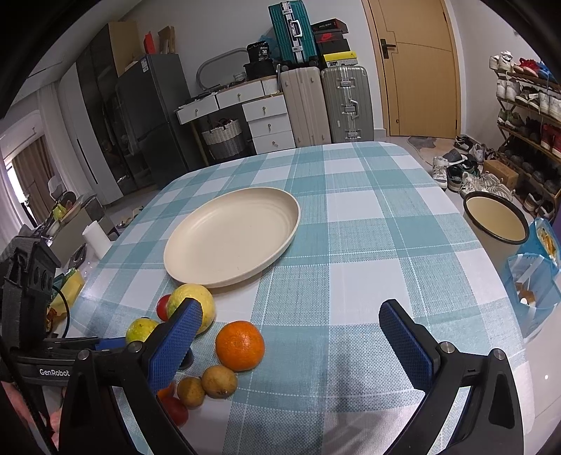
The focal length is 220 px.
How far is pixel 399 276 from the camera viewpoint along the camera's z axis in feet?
0.667

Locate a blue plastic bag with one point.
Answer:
(533, 280)

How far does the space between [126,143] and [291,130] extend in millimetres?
2100

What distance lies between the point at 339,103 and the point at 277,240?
1690mm

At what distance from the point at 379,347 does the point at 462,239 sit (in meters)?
0.175

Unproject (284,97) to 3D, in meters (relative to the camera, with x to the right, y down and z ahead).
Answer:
(-0.056, -1.194, 1.488)

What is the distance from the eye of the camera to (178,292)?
7.22 inches

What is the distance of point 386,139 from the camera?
2000mm

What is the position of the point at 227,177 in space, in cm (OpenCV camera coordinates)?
(-15.8, -16.0, 50.3)

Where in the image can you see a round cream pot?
(495,224)

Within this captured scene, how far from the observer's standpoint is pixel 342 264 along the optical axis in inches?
9.20

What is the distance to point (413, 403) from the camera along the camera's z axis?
11.0 centimetres

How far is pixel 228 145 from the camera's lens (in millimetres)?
1806

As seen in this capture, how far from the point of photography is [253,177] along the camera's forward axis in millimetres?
470

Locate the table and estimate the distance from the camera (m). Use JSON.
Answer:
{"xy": [368, 217], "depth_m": 0.284}

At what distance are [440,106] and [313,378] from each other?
9.699 feet

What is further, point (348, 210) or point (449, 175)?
point (449, 175)

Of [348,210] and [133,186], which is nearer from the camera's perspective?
[348,210]

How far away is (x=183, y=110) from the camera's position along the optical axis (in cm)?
153.5

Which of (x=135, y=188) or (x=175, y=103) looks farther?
(x=135, y=188)
